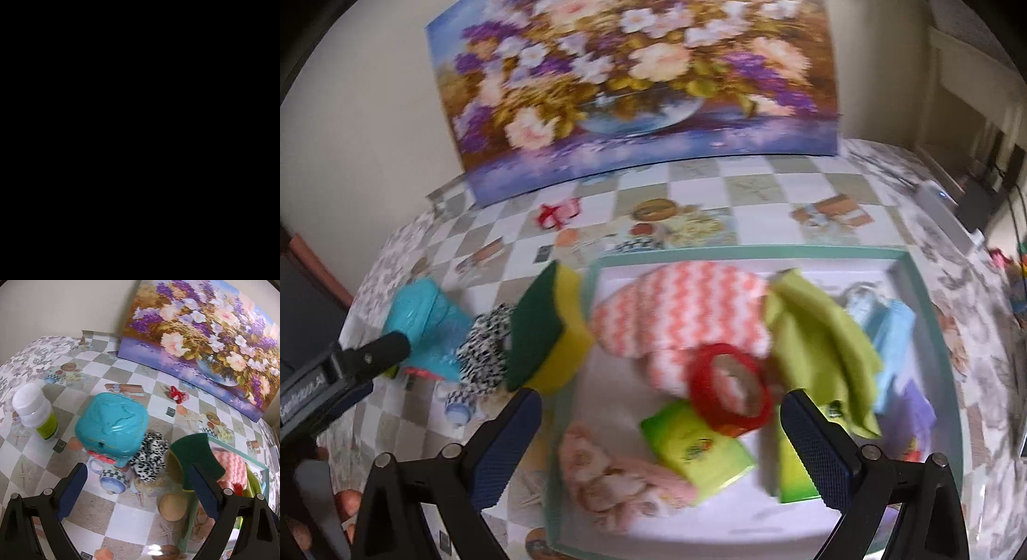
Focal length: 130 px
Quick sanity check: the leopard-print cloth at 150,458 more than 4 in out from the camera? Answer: yep
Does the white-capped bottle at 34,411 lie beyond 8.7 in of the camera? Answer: nope
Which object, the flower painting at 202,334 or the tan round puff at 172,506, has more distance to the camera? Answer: the flower painting
